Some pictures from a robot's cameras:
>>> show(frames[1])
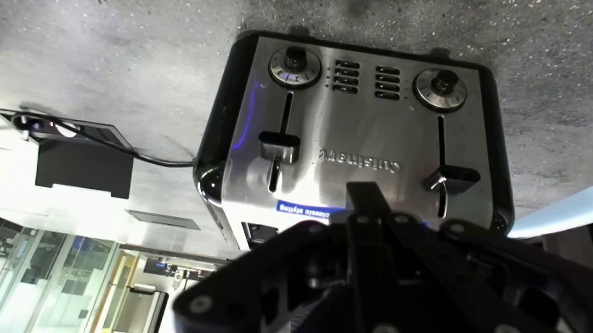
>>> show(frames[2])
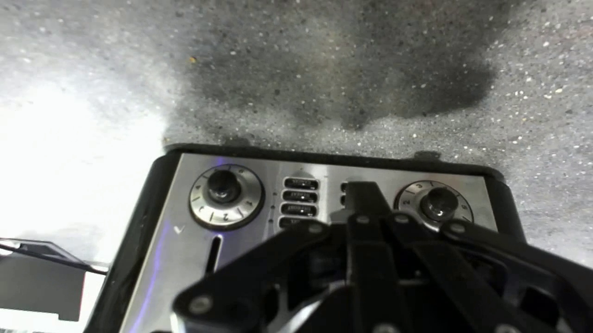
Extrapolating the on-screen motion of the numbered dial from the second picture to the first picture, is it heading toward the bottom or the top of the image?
the top

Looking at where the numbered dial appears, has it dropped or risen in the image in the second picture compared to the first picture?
dropped

